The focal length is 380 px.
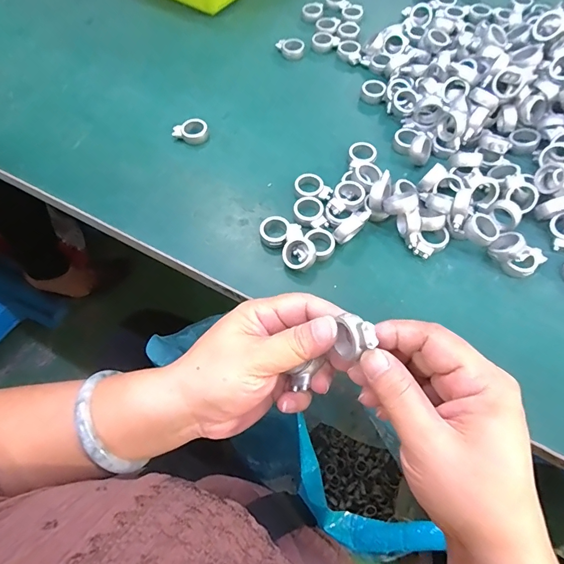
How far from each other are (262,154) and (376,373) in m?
0.25

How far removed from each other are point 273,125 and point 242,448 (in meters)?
0.45

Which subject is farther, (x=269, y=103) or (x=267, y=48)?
(x=267, y=48)

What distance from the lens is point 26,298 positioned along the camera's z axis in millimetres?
968

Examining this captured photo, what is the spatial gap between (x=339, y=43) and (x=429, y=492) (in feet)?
1.49

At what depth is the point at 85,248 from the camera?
3.684 ft

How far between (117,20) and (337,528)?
2.054ft

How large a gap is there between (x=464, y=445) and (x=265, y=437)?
42.6 centimetres

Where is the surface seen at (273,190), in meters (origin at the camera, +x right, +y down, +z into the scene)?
(-0.008, -0.084, 0.349)

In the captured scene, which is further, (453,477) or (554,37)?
(554,37)

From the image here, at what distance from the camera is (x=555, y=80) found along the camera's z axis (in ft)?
1.13

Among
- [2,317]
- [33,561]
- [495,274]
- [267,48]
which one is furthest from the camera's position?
[2,317]

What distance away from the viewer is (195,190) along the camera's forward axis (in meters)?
0.34

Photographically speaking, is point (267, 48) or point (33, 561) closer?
point (33, 561)

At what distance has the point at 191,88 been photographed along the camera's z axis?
0.42 meters

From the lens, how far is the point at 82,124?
1.260 feet

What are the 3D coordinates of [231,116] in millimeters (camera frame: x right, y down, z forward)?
(-52, -171, 393)

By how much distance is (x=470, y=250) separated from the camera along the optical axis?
0.32 metres

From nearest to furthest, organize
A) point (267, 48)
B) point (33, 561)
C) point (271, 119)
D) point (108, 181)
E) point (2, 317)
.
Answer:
point (33, 561) → point (108, 181) → point (271, 119) → point (267, 48) → point (2, 317)

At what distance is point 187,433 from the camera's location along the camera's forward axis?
231 millimetres

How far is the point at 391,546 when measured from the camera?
30.1 cm

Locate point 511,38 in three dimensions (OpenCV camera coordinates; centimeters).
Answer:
(22.9, -24.2, 37.8)
